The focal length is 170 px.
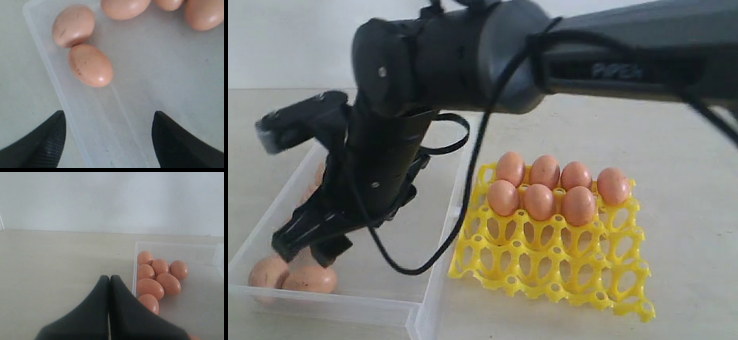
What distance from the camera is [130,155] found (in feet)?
0.718

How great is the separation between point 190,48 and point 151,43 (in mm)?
47

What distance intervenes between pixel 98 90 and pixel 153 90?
0.070 metres

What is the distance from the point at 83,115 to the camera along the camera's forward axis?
230 mm

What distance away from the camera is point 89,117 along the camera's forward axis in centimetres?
22.9

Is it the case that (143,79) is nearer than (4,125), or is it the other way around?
(143,79)

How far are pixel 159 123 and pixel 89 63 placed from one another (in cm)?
10.5

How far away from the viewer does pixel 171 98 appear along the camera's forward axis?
0.213 m

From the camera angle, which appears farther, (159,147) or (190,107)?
(190,107)

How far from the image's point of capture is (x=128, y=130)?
0.220 meters

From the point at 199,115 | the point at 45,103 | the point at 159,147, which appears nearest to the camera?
the point at 159,147

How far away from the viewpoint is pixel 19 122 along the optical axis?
24.5 centimetres

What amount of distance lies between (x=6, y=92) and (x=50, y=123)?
19.4 centimetres

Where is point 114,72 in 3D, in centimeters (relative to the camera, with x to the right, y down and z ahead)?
(0.3, -1.5, 22.6)

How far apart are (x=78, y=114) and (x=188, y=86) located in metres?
0.142

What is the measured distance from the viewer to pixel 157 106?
216 millimetres

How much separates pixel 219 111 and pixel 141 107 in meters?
0.087

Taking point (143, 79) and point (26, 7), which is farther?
point (26, 7)

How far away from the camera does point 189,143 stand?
0.267ft

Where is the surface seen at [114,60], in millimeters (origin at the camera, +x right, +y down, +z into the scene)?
(3, -31, 226)

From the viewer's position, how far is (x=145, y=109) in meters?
0.218

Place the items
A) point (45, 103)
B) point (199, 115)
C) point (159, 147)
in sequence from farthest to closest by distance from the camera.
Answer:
point (45, 103) > point (199, 115) > point (159, 147)

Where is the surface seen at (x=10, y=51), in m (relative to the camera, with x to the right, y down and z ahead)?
(-0.147, -0.047, 0.252)
